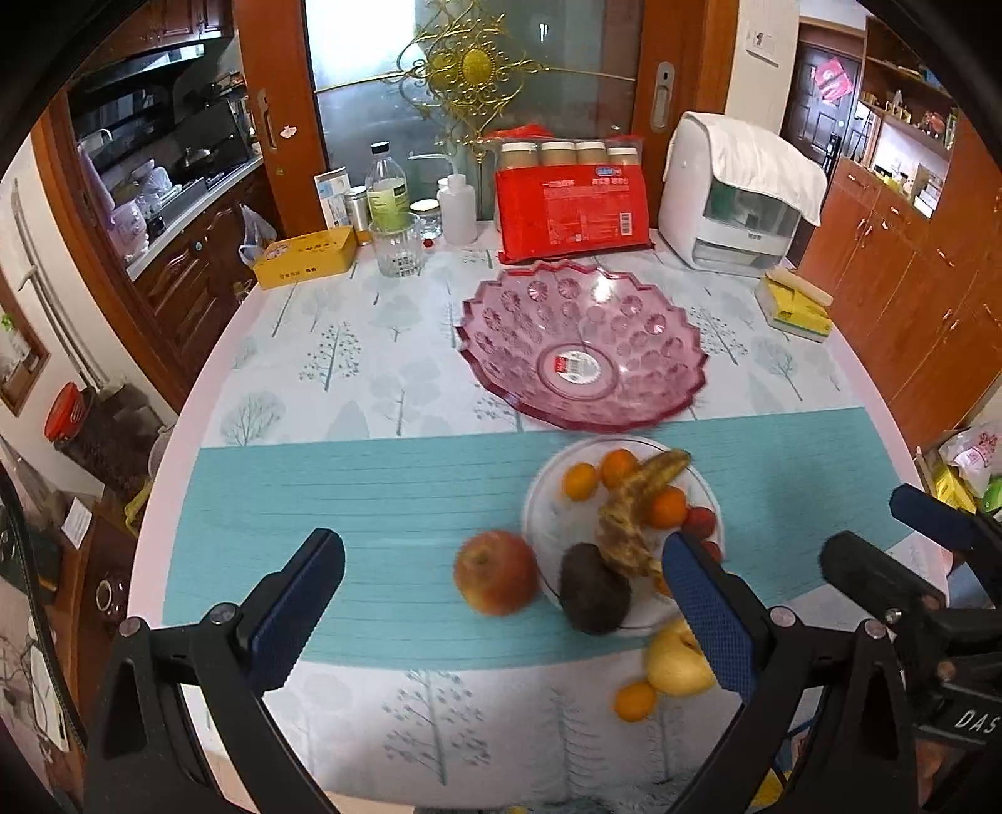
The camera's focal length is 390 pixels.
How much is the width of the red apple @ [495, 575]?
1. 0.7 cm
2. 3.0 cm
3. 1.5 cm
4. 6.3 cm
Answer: 4
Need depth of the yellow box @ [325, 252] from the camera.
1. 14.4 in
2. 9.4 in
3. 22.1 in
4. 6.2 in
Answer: 3
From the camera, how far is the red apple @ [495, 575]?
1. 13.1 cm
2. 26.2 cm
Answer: 2
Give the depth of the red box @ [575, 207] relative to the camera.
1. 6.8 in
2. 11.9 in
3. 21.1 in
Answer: 3
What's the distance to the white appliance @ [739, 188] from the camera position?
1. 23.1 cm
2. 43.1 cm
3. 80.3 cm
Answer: 2
